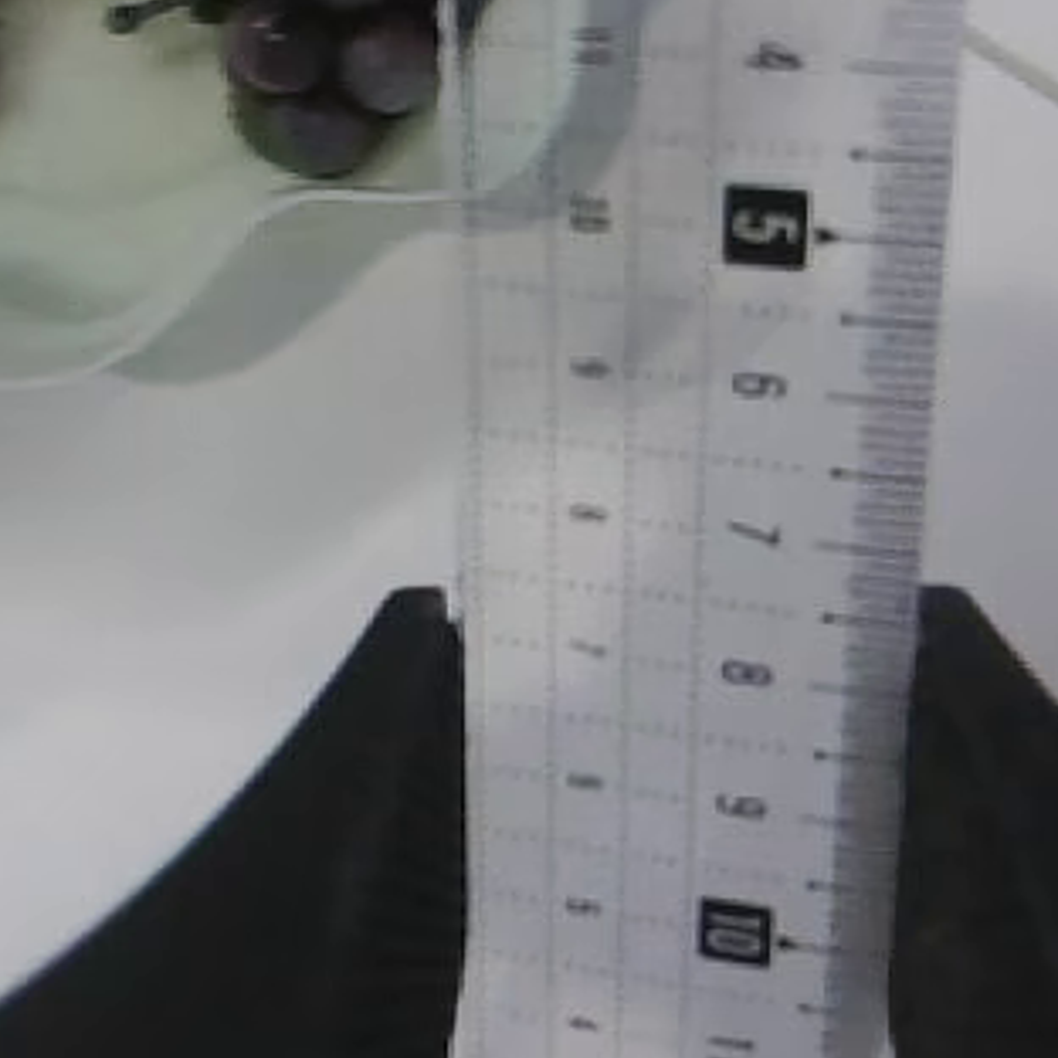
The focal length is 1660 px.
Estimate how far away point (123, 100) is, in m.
0.323
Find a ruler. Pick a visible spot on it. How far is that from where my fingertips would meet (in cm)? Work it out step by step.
Where the fingertips would meet: at (668, 638), depth ≈ 12.1 cm
Ruler: at (703, 293), depth ≈ 10.1 cm
Forward = object depth - fingertip depth = 10.1 - 12.1 = -2.0 cm
Right of the fingertips ≈ 0.2 cm
Down from the fingertips ≈ -2.5 cm
Straight-line distance = √(forward² + right² + down²) = √((-2.0)² + 0.2² + (-2.5)²) = 3.2 cm
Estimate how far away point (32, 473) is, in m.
0.281
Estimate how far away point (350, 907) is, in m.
0.078
